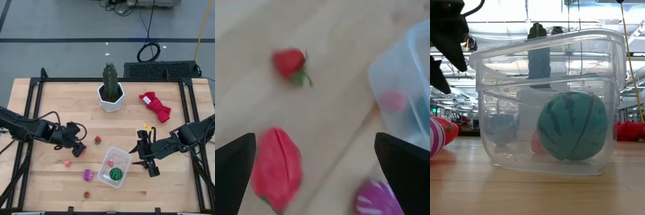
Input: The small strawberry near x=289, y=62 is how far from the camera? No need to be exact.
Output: 20 centimetres
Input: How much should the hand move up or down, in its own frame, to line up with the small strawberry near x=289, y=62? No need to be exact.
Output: 3 centimetres up
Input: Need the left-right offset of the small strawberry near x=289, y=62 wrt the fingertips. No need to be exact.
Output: 2 centimetres left
